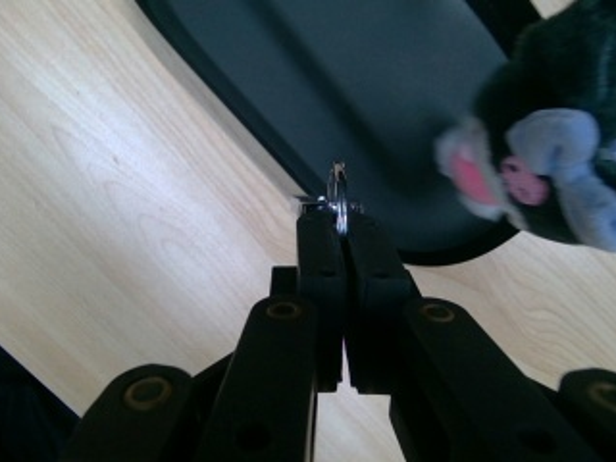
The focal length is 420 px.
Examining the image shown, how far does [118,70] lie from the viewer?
25.3 centimetres

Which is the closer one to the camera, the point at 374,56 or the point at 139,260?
the point at 374,56

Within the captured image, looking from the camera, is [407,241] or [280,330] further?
[407,241]

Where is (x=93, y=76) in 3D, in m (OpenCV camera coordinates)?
(-0.132, -0.095, 0.254)

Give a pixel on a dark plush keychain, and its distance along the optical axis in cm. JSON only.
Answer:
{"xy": [588, 145], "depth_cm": 12.7}

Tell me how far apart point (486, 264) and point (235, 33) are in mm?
214

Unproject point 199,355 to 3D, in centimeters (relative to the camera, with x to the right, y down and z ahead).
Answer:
(-7.5, 8.5, 28.6)

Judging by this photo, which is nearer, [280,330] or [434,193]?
[280,330]

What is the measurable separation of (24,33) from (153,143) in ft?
0.328

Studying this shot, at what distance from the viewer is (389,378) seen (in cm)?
8.1

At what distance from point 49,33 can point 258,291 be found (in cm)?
20.5

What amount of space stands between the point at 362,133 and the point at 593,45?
0.149m

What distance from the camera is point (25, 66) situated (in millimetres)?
253

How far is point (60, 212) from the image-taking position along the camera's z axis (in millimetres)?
269

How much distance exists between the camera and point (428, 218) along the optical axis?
0.878 ft

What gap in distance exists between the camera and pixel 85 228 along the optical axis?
0.271m

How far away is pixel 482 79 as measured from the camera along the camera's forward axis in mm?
252

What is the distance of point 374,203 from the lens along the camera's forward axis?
0.267 m
